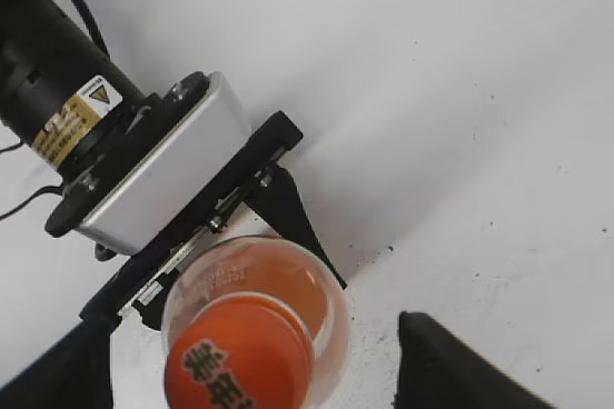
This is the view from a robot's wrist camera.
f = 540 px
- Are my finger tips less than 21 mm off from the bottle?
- Yep.
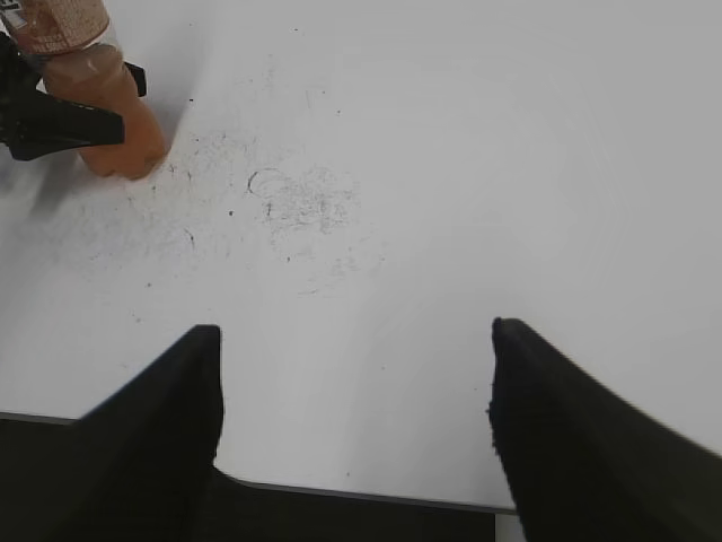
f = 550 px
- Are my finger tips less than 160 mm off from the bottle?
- Nope.
